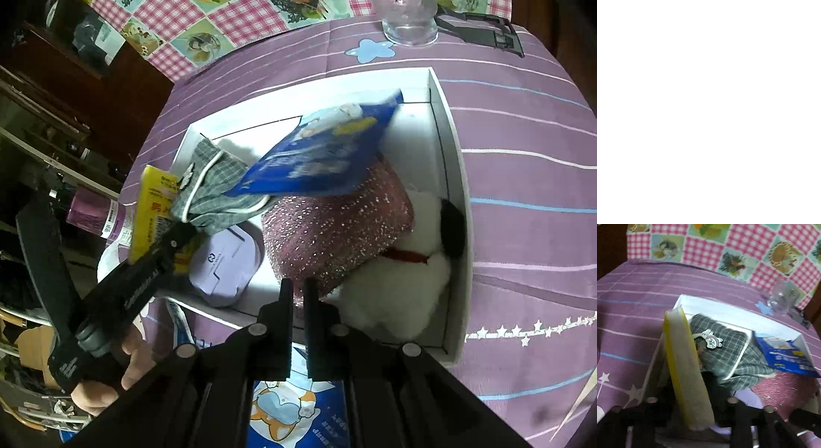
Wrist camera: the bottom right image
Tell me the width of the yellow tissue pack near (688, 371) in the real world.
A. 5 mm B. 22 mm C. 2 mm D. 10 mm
B.

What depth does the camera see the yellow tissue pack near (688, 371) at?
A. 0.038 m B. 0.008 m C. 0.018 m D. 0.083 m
D.

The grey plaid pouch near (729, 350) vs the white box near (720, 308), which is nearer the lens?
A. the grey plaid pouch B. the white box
A.

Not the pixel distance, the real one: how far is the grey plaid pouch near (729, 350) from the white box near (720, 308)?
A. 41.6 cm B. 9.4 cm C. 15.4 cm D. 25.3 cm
B.

